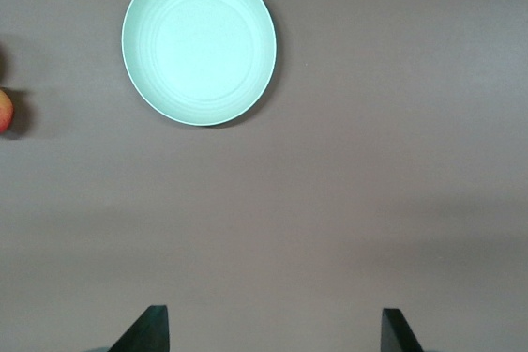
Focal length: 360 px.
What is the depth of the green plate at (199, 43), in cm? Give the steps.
True size ≈ 22.5 cm
Edge pixels: (122, 44), (275, 44)
Apparent size = 275 − 122 = 153 px
Depth = focal length × true size / apparent size = 360 × 22.5 / 153 = 52.9 cm
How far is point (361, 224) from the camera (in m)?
0.598
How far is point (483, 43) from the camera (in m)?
0.542
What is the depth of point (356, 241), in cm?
60.3
